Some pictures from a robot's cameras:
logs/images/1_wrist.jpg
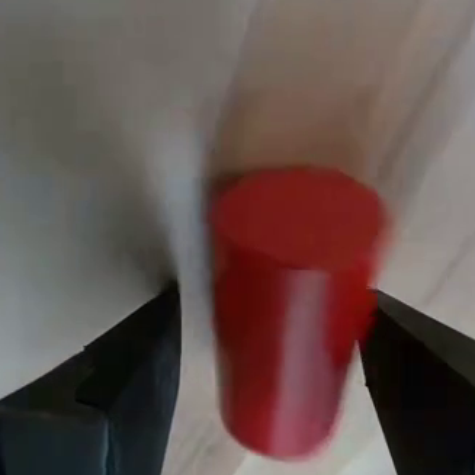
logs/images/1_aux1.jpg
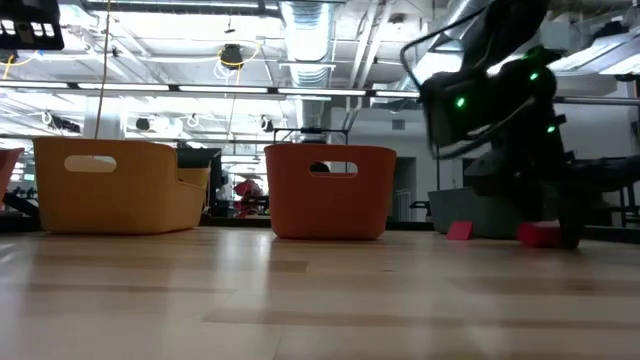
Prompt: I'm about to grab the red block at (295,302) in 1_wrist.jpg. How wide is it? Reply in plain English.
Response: It measures about 0.030 m.

